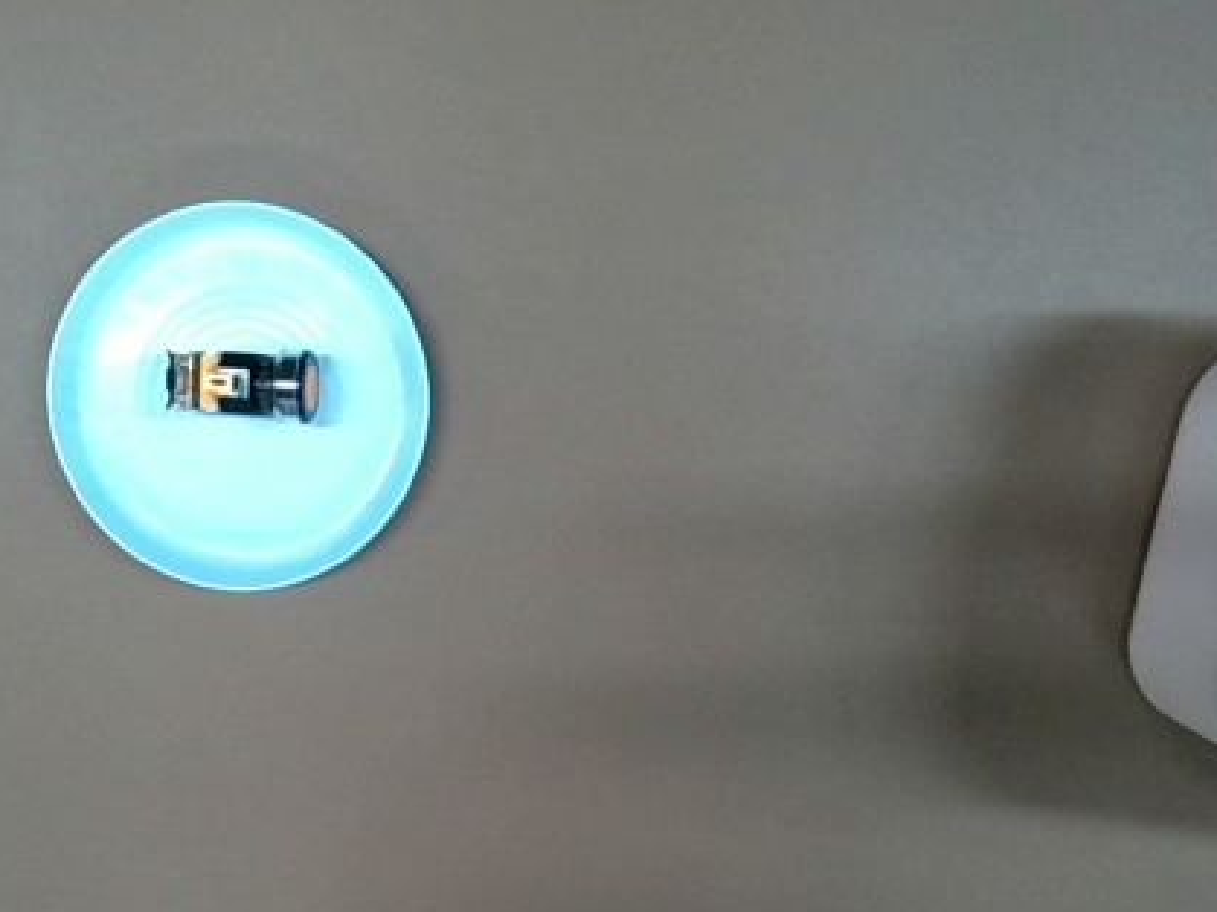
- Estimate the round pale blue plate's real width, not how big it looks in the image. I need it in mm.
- 184 mm
